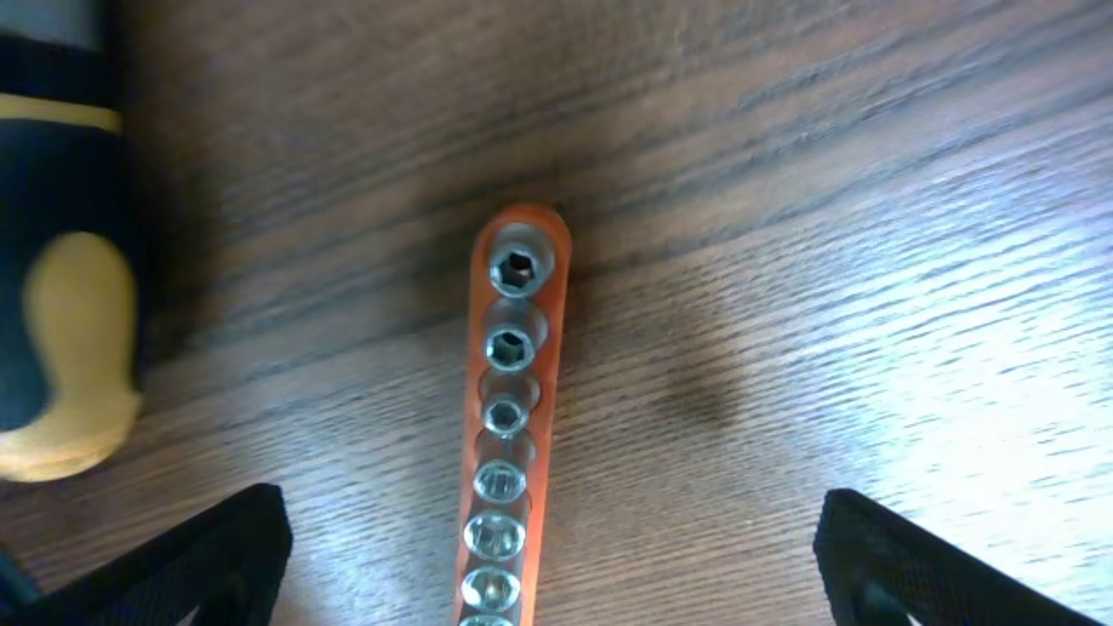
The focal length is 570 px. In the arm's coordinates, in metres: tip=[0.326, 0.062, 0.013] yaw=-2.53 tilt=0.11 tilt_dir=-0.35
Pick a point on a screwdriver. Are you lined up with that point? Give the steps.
Screwdriver: at (72, 244)
Where the gripper would land: (556, 463)
Gap right in the picture ≈ -0.077 m
Gap up in the picture ≈ 0.045 m
Picture right, in the arm's axes = (cos(yaw), sin(yaw)) = (cos(-2.53), sin(-2.53)) = (-0.819, -0.574)
Picture up, in the arm's axes = (-sin(yaw), cos(yaw)) = (0.574, -0.819)
Move = gap right * picture right + gap up * picture up = -0.077 * (-0.819, -0.574) + 0.045 * (0.574, -0.819) = (0.089, 0.007) m
Goal = tip + move = (0.326, 0.062) + (0.089, 0.007) = (0.415, 0.069) m
Length of the move = sqrt(0.089^2 + 0.007^2) = 0.089 m
Lined up (within 0.02 m)? 0.089 >= 0.02, so no
